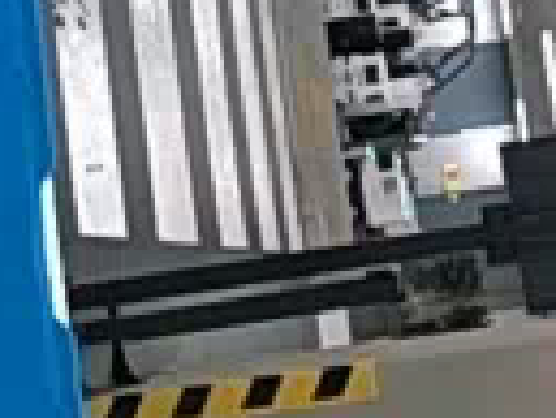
1. Say the depth of the spot at (226, 144). (Unit: feet) Leave out the unit.
15.7
2. If you measured straight from the spot at (200, 114) to the spot at (62, 49) with a ruler, what would you get? (Unit: feet) Leave out the unit.
5.1
3. For the log: distance between the spot at (428, 157) and the spot at (84, 329)? (Unit: feet) Leave out the unit.
20.7
4. Which is closer to where the photo was taken from, the spot at (131, 53) or the spot at (428, 157)?
spot at (131, 53)
5. Could you work out the distance between the spot at (454, 66) and the spot at (226, 144)? (Unit: feet) Leave out the unit.
13.8
6. Assess if the spot at (84, 329) is at a larger distance from the camera than the spot at (454, 66).
no
7. How far away from the viewer does the spot at (200, 114) sit? (Unit: feet) Leave out the unit.
14.5
8. i need the depth for the spot at (62, 49)
(Unit: feet) Leave out the unit.
9.5
